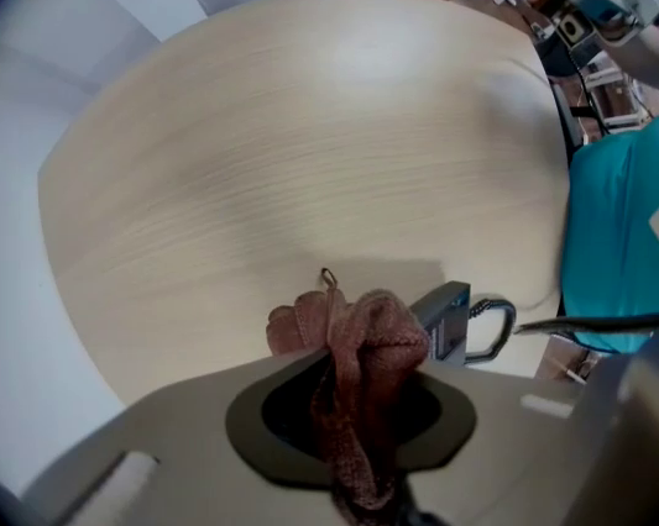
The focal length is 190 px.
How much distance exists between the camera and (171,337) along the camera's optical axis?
0.694 ft

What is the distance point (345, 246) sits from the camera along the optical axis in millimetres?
205

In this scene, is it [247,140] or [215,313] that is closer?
[247,140]

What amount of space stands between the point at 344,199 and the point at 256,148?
0.364 ft

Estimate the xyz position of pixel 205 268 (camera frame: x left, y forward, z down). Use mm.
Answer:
(144, 196, 7)

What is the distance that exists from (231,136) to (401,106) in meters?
0.20

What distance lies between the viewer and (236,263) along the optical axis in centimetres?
19.8

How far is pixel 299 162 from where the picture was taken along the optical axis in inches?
7.17

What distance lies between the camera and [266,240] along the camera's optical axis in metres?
0.20

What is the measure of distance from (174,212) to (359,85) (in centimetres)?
26.1

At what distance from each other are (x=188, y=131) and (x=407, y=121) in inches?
10.18

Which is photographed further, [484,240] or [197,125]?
[484,240]

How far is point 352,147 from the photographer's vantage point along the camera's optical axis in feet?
0.60

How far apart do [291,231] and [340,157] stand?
0.10 m

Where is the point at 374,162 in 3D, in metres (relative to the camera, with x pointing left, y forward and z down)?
(-0.049, 0.189, -0.113)

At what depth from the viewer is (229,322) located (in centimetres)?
21.0

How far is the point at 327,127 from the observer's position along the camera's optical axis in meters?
0.17

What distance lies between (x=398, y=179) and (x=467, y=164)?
113mm

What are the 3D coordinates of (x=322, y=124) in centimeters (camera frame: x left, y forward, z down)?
(0.9, 17.4, -15.1)

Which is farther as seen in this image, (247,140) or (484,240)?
(484,240)

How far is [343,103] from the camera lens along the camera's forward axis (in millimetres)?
168
